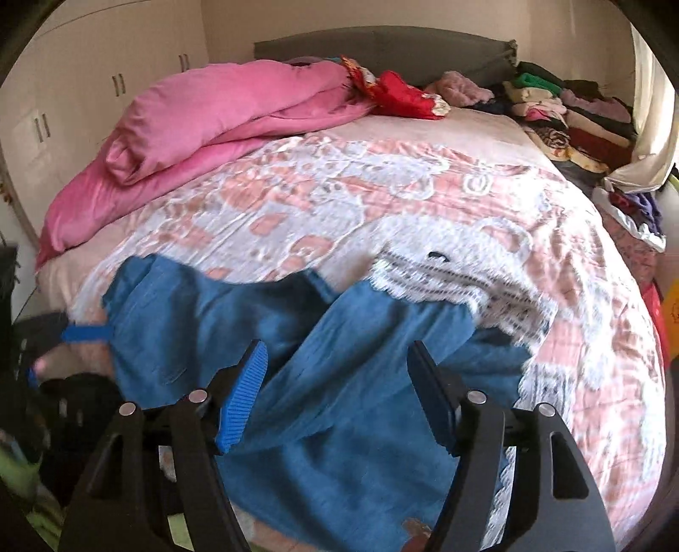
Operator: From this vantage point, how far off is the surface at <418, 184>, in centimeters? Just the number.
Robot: 41.5
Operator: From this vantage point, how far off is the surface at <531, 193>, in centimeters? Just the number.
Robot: 40.5
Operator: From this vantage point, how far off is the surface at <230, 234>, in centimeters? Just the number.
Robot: 35.7
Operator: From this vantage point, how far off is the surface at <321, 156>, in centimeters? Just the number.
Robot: 52.6
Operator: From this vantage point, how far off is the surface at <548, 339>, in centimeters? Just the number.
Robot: 19.4
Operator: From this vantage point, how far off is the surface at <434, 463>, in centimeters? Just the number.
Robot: 14.3
